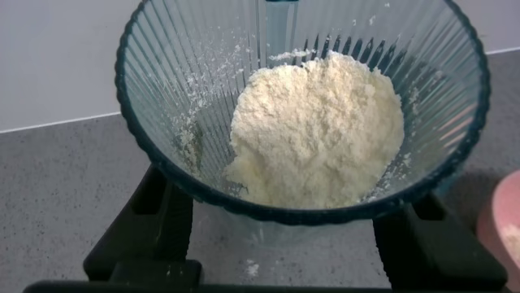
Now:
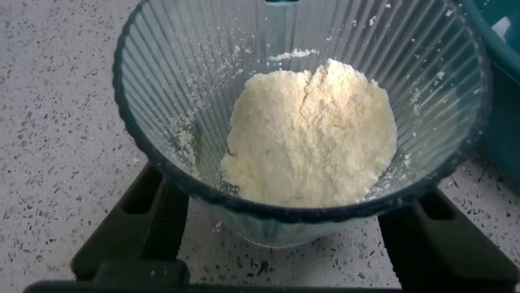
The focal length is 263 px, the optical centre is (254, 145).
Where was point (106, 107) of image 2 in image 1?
[138, 176]
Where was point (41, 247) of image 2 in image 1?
hidden
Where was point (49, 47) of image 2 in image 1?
[105, 150]
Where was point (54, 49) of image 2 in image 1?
[107, 150]
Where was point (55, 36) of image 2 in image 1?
[107, 144]
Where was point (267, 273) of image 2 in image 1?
[224, 241]
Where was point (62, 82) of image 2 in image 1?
[114, 167]
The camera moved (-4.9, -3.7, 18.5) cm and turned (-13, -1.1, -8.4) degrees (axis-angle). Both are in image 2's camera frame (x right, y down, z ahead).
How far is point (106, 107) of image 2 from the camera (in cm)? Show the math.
Same point in image 1: (138, 176)
Lens distortion: small
Corrected for the turn = (138, 176) rotated by (13, 1.1, 8.4) degrees = (144, 99)
Parallax in x = 144 − 106 = 38 px
Pixels from centre = 144 − 254 = -110 px
Depth = (focal length × move right − pixels from centre × move ahead) / parallax = (263 × (-4.9) − (-110) × 18.5) / 38 = (-1288.7 − (-2035)) / 38 = 746.3 / 38 = 19.6 cm
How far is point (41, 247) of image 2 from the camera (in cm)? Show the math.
Same point in image 1: hidden, so can't triangulate
Estimated depth ≈ 15.4 cm
